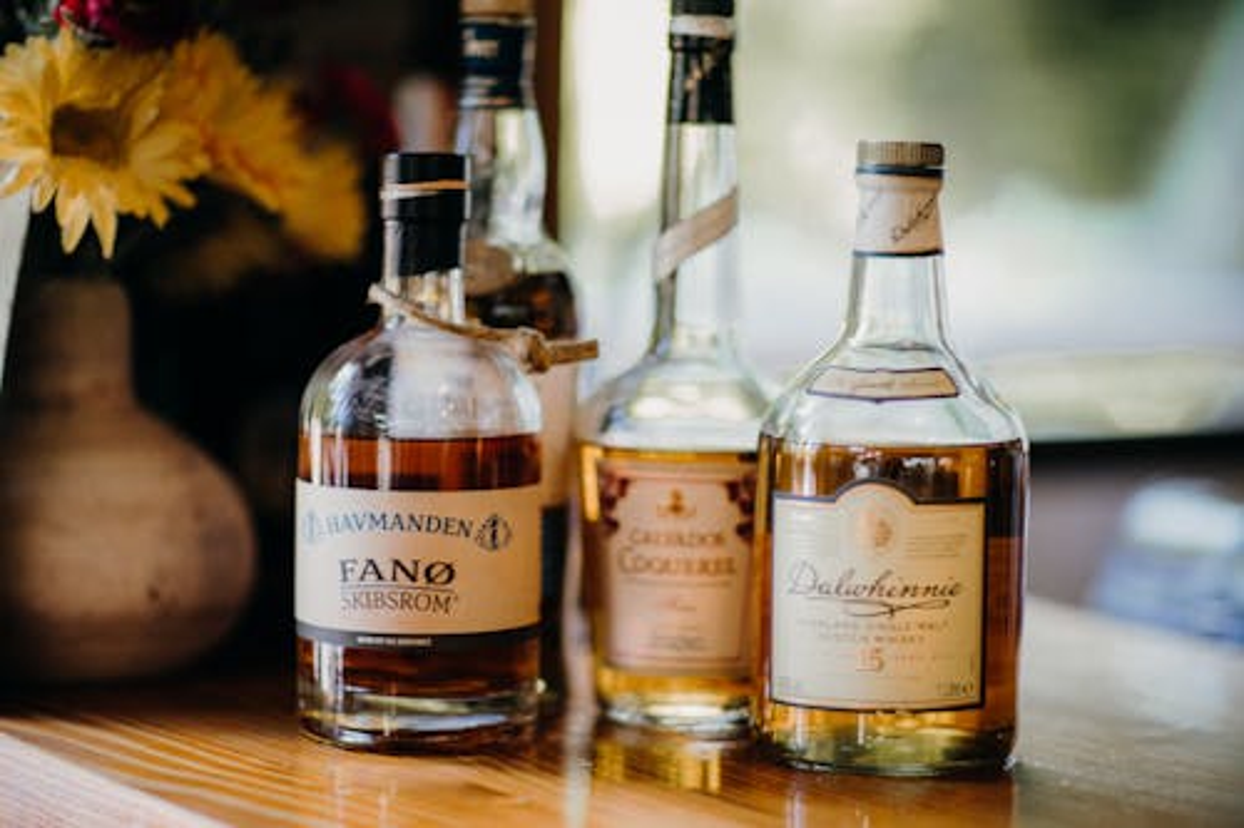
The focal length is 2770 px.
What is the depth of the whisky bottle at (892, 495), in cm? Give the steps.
Edges: (892, 140), (892, 775)
Real span ≈ 24.4 cm
Apparent span = 775 - 140 = 635 px
Depth = focal length * real span / apparent span = 2770 * 24.4 / 635 = 106.4 cm
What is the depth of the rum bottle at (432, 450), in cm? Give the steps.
Edges: (417, 153), (417, 750)
Real span ≈ 23.6 cm
Apparent span = 750 - 153 = 597 px
Depth = focal length * real span / apparent span = 2770 * 23.6 / 597 = 109.5 cm
